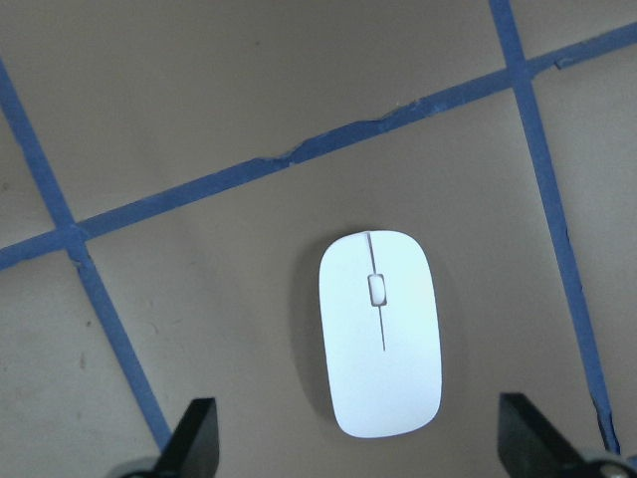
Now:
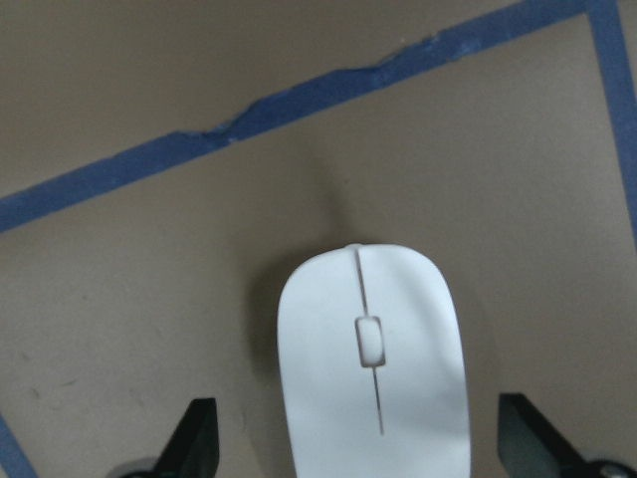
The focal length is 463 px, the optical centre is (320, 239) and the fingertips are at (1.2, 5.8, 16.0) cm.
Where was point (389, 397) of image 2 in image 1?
[389, 325]
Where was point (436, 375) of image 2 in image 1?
[418, 313]
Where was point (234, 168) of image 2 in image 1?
[292, 181]
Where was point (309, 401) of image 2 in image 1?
[338, 327]
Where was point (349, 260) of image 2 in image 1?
[364, 239]
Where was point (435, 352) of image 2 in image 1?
[418, 298]
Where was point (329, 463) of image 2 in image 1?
[350, 369]
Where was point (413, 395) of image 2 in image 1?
[404, 325]
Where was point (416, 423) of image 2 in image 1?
[406, 344]
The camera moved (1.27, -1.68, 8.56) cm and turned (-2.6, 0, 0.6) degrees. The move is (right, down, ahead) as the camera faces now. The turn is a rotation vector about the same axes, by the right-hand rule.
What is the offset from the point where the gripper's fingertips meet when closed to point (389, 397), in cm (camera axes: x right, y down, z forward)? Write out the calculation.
In image 1: (389, 325)
Lens distortion: small
With the camera's turn undone = (389, 325) rotated by (2.6, 0, -0.6) degrees = (389, 303)
Parallax in y = 303 - 397 = -94 px
Pixels from centre = 303 - 239 = 64 px
Depth = (focal length * move down - pixels from centre * move ahead) / parallax = (463 * (-1.68) - 64 * 8.56) / (-94) = (-777.84 - 547.84) / (-94) = -1325.68 / (-94) = 14.1 cm
Right of the camera = (x - centre x) * depth / focal length = (389 - 320) * 14.1 / 463 = 2.1 cm
Down from the camera = (y - centre y) * depth / focal length = (397 - 239) * 14.1 / 463 = 4.8 cm
Offset = (right, down, depth) - fingertips = (2.1, 4.8, 14.1) - (1.2, 5.8, 16.0) = (0.9, -1.0, -1.9) cm
Is that point where the fingertips would close? maybe
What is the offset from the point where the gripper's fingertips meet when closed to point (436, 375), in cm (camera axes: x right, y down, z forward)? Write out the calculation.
In image 1: (418, 313)
Lens distortion: small
With the camera's turn undone = (418, 313) rotated by (2.6, 0, -0.6) degrees = (418, 291)
Parallax in y = 291 - 375 = -84 px
Pixels from centre = 291 - 239 = 52 px
Depth = (focal length * move down - pixels from centre * move ahead) / parallax = (463 * (-1.68) - 52 * 8.56) / (-84) = (-777.84 - 445.12) / (-84) = -1222.96 / (-84) = 14.6 cm
Right of the camera = (x - centre x) * depth / focal length = (436 - 320) * 14.6 / 463 = 3.7 cm
Down from the camera = (y - centre y) * depth / focal length = (375 - 239) * 14.6 / 463 = 4.3 cm
Offset = (right, down, depth) - fingertips = (3.7, 4.3, 14.6) - (1.2, 5.8, 16.0) = (2.5, -1.5, -1.4) cm
Is that point where the fingertips would close? maybe
